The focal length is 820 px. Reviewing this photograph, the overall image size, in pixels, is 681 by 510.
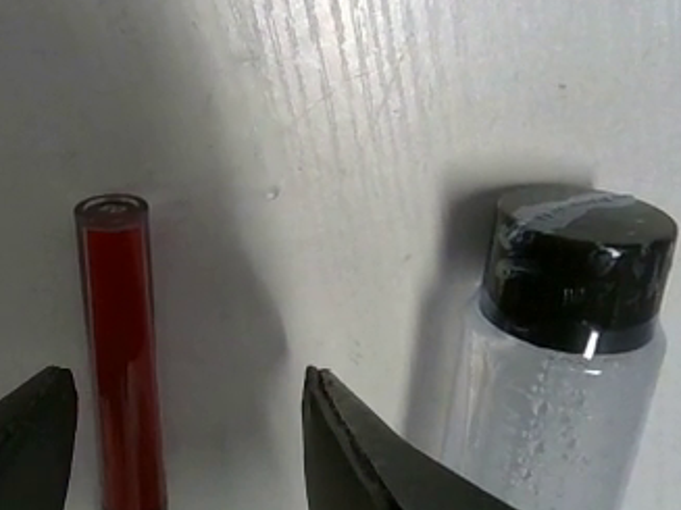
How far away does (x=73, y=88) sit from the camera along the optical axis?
0.134 metres

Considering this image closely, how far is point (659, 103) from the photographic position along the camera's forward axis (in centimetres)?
16.2

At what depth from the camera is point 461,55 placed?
149 millimetres

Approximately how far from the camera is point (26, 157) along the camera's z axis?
136 mm

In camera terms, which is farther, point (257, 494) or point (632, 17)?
point (257, 494)

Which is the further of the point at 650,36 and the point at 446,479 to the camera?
the point at 650,36

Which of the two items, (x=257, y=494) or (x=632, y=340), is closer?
(x=632, y=340)

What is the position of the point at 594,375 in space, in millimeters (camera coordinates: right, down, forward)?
(42, 21, 144)

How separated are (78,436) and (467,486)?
0.312 ft

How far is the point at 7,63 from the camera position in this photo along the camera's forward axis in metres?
0.129

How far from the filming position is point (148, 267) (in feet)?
0.465

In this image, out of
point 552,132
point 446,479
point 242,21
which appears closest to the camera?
point 446,479

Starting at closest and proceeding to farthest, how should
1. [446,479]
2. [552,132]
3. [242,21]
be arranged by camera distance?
[446,479] → [242,21] → [552,132]

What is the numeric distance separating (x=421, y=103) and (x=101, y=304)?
67mm

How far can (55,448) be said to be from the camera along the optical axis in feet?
0.412

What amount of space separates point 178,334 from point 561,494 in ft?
0.253

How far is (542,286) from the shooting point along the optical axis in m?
0.140

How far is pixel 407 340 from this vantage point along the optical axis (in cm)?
17.0

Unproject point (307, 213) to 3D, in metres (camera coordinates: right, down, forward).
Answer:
(-0.007, -0.008, 0.154)

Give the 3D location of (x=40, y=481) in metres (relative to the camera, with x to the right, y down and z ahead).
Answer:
(-0.044, 0.034, 0.115)

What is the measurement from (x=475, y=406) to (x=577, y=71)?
6.3 centimetres

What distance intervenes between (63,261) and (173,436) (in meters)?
0.045

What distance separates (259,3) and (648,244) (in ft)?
0.242
